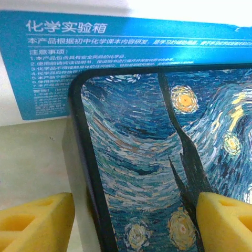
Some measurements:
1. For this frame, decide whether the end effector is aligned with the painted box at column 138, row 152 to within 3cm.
yes
